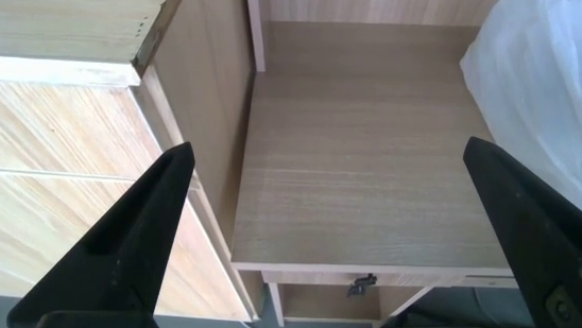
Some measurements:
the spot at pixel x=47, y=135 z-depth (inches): 11.7
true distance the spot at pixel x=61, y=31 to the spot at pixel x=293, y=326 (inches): 37.7
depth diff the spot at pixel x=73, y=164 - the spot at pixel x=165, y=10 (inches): 2.7
